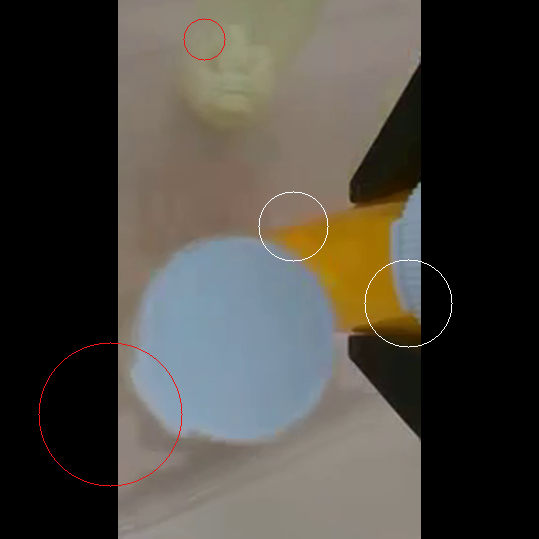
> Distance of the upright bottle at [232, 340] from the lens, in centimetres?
Approx. 7.9cm.
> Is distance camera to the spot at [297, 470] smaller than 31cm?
Yep.
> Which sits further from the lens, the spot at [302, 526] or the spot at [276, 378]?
The spot at [302, 526].
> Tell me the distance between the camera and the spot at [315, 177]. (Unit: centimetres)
Approx. 16.3cm.
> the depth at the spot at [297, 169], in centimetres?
Approx. 16.1cm.
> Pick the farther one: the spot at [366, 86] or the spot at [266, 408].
The spot at [366, 86].
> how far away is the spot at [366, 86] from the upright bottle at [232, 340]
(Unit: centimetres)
Approx. 11.4cm.
